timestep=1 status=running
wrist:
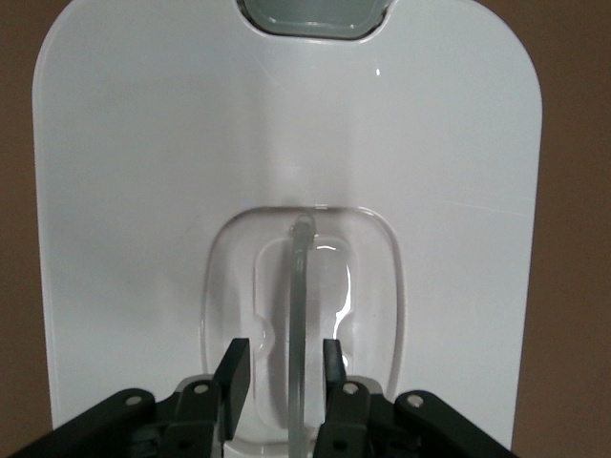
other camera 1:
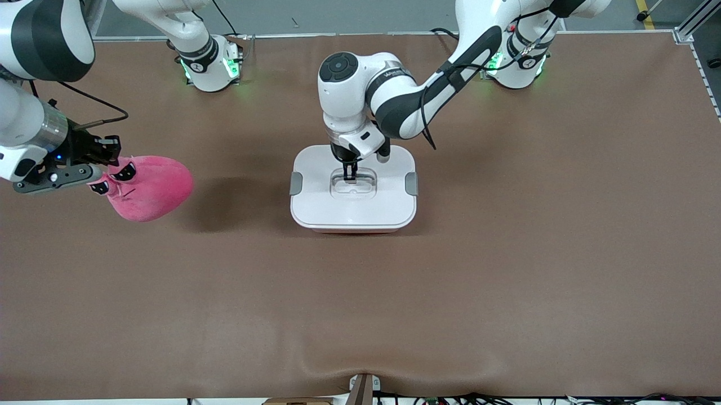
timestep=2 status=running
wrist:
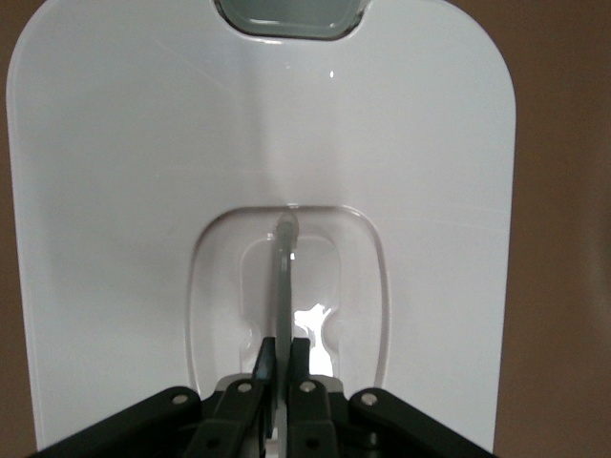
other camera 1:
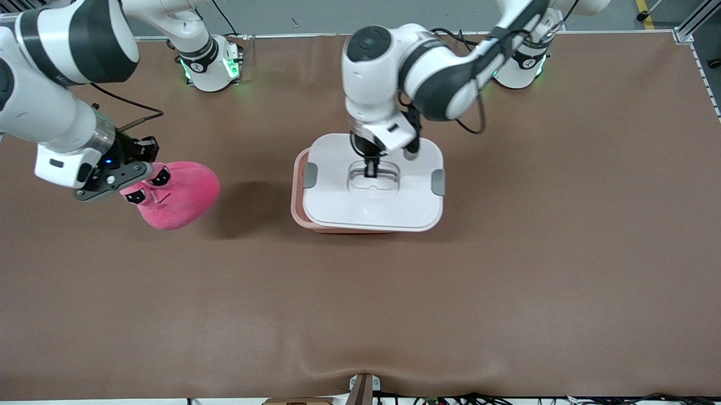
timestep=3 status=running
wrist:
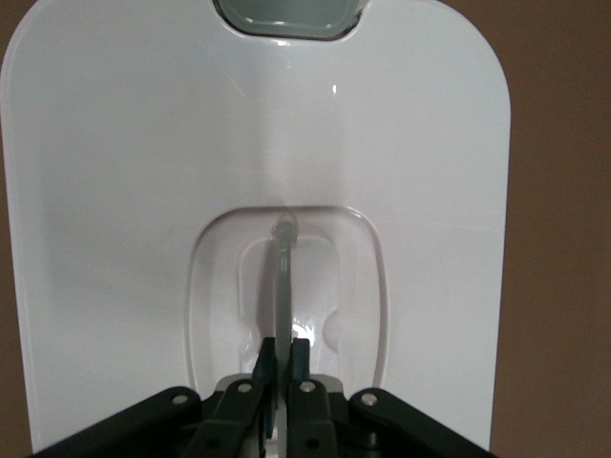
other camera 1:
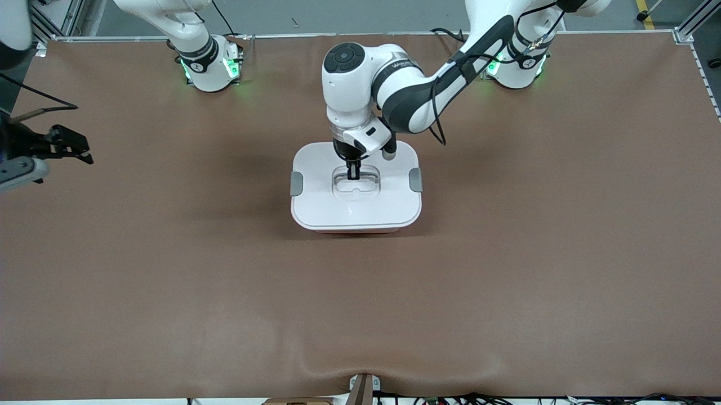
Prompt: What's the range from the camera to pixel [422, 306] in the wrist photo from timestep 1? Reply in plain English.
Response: Measured from the camera, pixel [422, 306] in the wrist photo from timestep 1 is 7.2 inches away.

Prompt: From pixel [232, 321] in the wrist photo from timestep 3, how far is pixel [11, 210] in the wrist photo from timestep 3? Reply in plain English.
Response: The segment joining pixel [232, 321] in the wrist photo from timestep 3 and pixel [11, 210] in the wrist photo from timestep 3 has a length of 4.4 inches.

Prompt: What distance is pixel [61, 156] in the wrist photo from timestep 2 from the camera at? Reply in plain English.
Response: Pixel [61, 156] in the wrist photo from timestep 2 lies at roughly 5.9 inches from the camera.

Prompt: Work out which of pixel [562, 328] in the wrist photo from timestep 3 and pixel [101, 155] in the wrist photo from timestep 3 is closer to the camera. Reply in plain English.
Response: For pixel [562, 328] in the wrist photo from timestep 3 versus pixel [101, 155] in the wrist photo from timestep 3, closer to the camera is pixel [101, 155] in the wrist photo from timestep 3.

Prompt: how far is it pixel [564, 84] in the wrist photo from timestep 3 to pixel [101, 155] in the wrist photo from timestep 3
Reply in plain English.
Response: The distance of pixel [564, 84] in the wrist photo from timestep 3 from pixel [101, 155] in the wrist photo from timestep 3 is about 13.8 inches.

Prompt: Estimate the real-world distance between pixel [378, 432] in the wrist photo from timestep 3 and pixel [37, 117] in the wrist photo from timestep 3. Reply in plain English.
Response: From pixel [378, 432] in the wrist photo from timestep 3 to pixel [37, 117] in the wrist photo from timestep 3 it is 7.1 inches.

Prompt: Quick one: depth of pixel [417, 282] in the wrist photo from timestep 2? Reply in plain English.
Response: Pixel [417, 282] in the wrist photo from timestep 2 sits 7.2 inches from the camera.

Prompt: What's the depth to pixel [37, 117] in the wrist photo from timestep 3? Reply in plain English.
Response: The depth of pixel [37, 117] in the wrist photo from timestep 3 is 6.2 inches.

